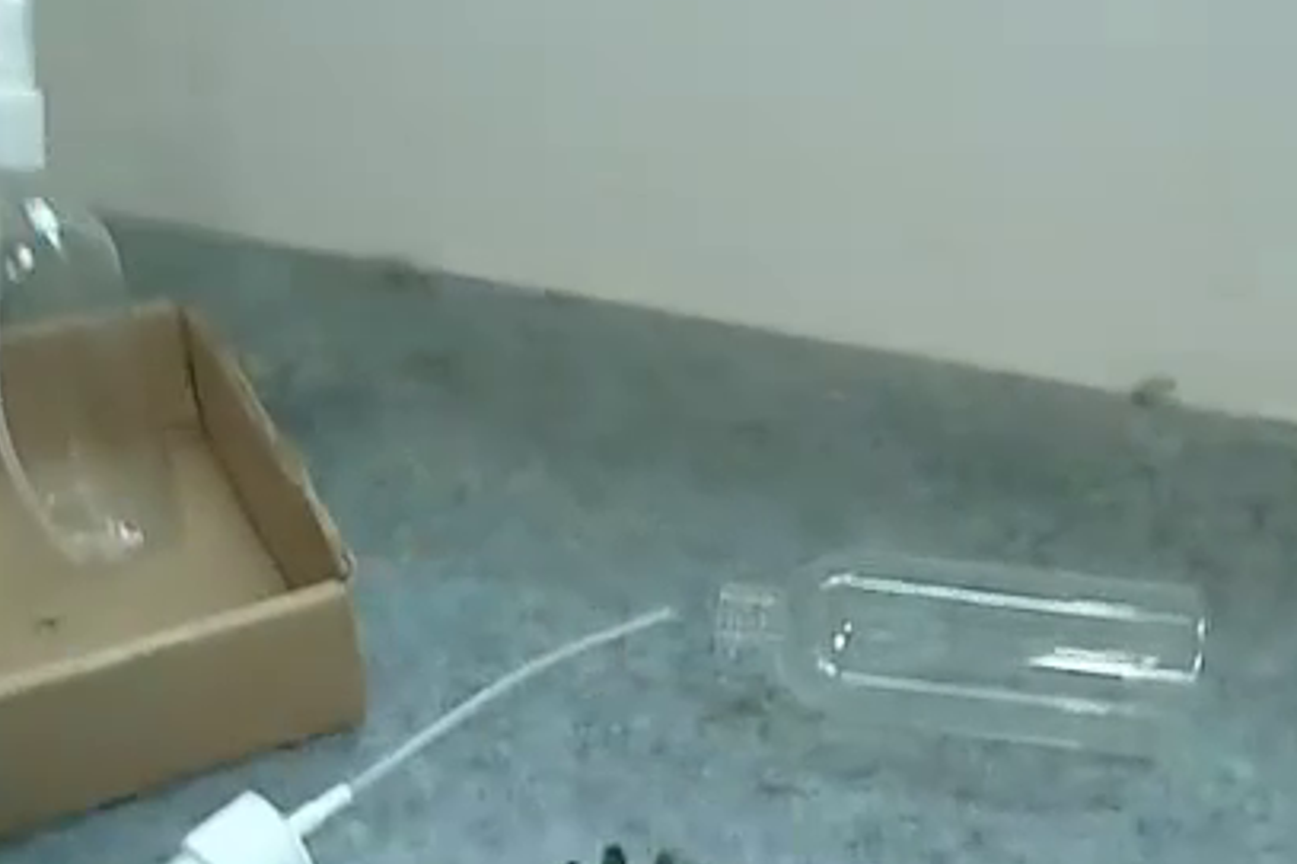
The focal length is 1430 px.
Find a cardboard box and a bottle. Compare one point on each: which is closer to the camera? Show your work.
Cardboard box: at (84, 687), depth ≈ 29.0 cm
Bottle: at (992, 651), depth ≈ 36.7 cm
Compare the depths: 29.0 < 36.7
Closer: cardboard box
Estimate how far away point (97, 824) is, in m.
0.312
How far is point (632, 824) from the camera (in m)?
0.317
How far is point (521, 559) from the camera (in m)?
0.390
